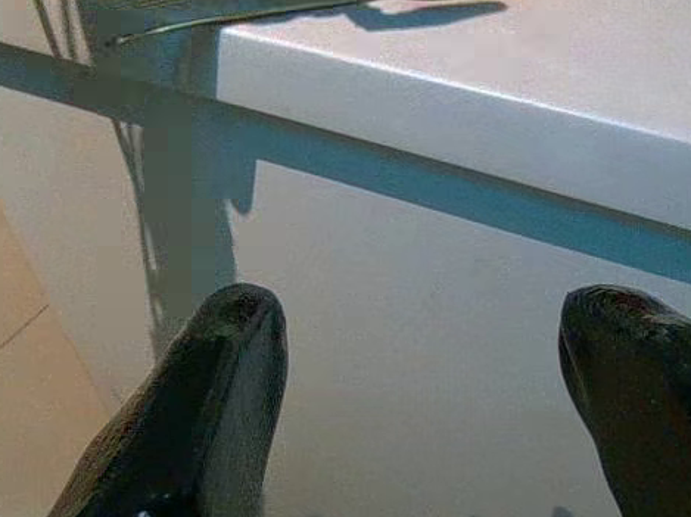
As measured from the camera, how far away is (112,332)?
570 mm

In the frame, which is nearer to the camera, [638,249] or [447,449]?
[638,249]

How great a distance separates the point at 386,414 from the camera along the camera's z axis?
41.9 centimetres

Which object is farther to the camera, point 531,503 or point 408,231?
point 531,503

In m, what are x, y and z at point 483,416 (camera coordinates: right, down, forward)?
(0.086, 0.098, 0.366)

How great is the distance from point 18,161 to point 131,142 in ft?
0.453

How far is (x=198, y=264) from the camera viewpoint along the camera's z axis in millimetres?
415

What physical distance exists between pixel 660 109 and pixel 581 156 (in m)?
0.031

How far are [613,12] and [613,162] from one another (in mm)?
106

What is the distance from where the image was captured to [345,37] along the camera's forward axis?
0.250m

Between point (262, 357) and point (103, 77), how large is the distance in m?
0.296

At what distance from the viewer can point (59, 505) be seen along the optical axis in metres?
0.063

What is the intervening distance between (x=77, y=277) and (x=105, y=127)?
205 mm

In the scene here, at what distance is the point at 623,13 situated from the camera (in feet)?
0.896

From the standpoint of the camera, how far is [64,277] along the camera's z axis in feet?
1.770

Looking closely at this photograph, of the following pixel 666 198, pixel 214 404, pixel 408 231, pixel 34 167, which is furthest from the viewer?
pixel 34 167

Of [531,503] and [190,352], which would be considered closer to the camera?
[190,352]

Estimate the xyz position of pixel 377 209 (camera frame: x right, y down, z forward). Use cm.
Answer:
(1.7, -2.4, 29.9)

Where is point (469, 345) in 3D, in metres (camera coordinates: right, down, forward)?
(0.070, 0.049, 0.331)

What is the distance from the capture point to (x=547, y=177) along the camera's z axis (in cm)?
22.9

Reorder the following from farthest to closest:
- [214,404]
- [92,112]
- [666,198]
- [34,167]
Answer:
[34,167], [92,112], [666,198], [214,404]

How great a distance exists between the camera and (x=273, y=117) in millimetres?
292

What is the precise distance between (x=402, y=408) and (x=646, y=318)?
33.9cm
